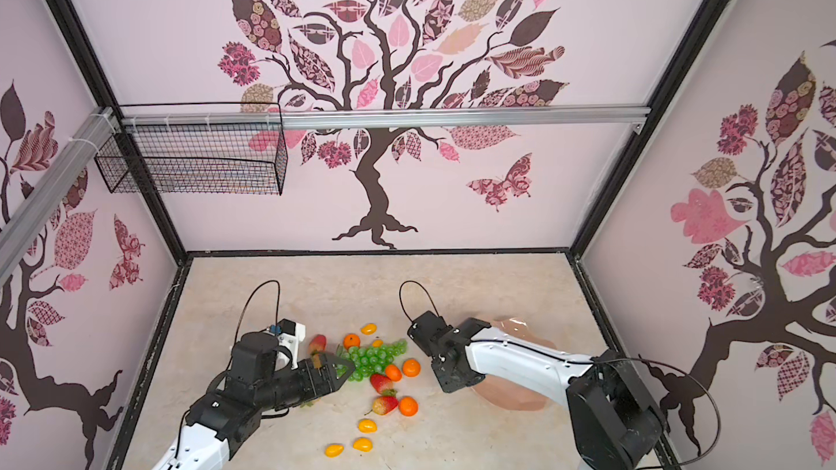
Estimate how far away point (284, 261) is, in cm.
122.9
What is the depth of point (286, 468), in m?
0.857
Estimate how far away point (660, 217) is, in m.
0.909
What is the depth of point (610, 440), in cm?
47.1
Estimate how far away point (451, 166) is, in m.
1.076
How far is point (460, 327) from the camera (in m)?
0.690
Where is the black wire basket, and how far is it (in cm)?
(173, 140), 94.3 cm
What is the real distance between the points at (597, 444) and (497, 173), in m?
0.788
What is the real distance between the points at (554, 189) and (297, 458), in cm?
95.5
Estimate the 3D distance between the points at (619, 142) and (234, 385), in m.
1.052
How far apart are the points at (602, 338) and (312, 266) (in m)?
0.794
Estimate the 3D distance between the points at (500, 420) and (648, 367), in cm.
39.8
